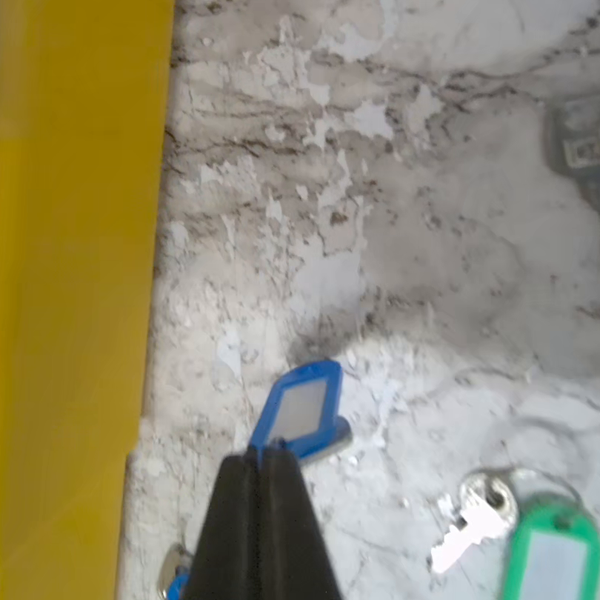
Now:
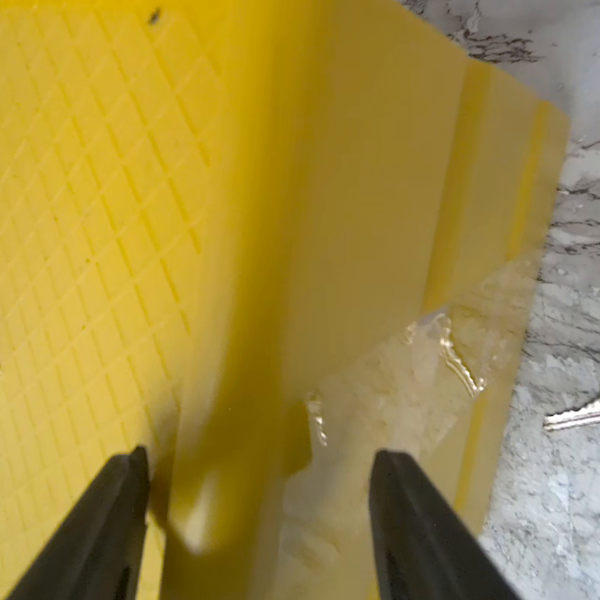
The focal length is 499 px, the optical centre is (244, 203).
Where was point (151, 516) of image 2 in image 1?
moved
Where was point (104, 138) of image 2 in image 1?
out of view
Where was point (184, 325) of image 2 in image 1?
moved
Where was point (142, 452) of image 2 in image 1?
moved
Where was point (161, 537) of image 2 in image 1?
moved
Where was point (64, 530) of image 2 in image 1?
on the gripper
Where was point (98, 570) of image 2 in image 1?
on the gripper
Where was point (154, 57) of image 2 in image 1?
out of view
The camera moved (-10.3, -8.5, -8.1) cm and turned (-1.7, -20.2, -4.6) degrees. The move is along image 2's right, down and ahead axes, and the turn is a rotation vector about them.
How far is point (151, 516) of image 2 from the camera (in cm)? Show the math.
Match in image 1: it moved, so can't triangulate
Depth ≈ 9.5 cm
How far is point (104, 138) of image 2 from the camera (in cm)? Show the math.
Match in image 1: out of view, so can't triangulate
Depth ≈ 10.4 cm
